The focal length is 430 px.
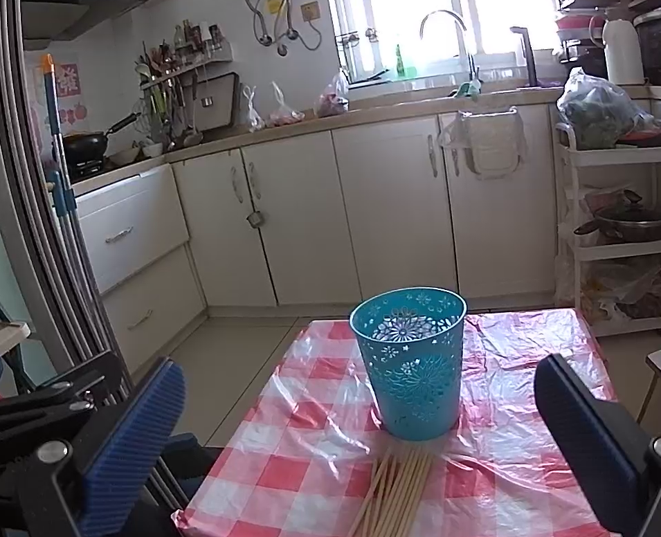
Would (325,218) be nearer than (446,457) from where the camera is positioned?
No

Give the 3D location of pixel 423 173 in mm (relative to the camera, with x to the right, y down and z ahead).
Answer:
(307, -316, 1370)

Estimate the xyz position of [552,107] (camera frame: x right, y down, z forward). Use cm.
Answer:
(69.9, -50.4, 114.4)

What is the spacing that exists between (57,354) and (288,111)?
1.391 meters

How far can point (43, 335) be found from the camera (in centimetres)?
53.6

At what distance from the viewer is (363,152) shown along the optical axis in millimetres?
1408

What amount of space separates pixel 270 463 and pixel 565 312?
533 millimetres

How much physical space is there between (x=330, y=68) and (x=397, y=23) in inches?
15.05

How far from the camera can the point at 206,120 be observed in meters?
1.951

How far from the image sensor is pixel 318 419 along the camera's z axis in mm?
566

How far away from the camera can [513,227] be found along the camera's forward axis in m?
1.336

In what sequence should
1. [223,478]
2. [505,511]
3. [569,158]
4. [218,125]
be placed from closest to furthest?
[505,511], [223,478], [569,158], [218,125]

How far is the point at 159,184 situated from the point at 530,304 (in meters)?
1.492

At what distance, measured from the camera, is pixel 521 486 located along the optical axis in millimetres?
376

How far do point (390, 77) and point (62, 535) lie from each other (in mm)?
2020

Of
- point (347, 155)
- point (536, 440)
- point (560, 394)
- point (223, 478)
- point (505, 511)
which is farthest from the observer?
point (347, 155)

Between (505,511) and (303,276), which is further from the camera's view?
(303,276)

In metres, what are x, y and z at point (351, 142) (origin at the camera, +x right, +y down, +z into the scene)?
(0.068, -0.429, 1.406)

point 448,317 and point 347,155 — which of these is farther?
point 347,155

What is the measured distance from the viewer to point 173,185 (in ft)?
5.457

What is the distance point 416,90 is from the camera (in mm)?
1768

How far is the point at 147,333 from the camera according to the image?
5.023 ft

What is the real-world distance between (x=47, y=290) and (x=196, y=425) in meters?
0.857
